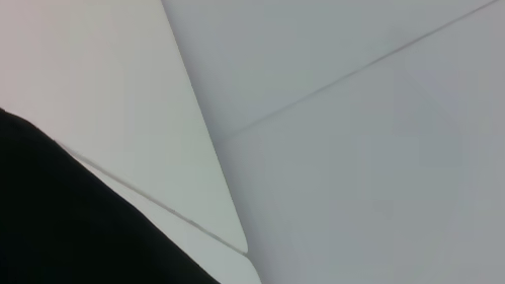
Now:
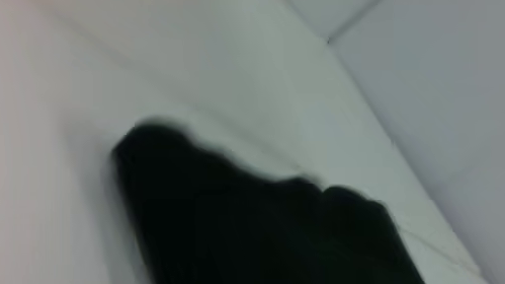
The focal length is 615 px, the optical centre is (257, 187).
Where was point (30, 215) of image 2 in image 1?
out of view
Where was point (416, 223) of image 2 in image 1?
[165, 177]
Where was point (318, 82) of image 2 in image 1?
out of view
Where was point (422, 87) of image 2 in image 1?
[231, 6]
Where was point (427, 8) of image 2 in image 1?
out of view
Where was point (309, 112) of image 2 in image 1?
out of view
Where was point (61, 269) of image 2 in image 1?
out of view
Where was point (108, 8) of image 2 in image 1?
out of view
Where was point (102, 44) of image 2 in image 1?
out of view
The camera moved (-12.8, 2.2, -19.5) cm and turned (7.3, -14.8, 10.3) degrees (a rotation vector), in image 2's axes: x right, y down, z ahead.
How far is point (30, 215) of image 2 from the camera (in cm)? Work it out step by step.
Match in image 1: out of view, so can't triangulate
Depth by eye ≈ 23.0 cm
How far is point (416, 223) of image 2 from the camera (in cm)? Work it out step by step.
Match in image 1: (165, 177)
Lens distortion: small
With the camera's turn undone = (165, 177) rotated by (-7.3, 14.8, -10.3) degrees = (331, 258)
Parallax in x = 331 − 416 = -85 px
Pixels from centre = 331 − 257 = 74 px
Depth = (focal length × move right − pixels from centre × move ahead) / parallax = (615 × (-12.8) − 74 × (-19.5)) / (-85) = (-7872 − (-1443)) / (-85) = -6429 / (-85) = 75.6 cm
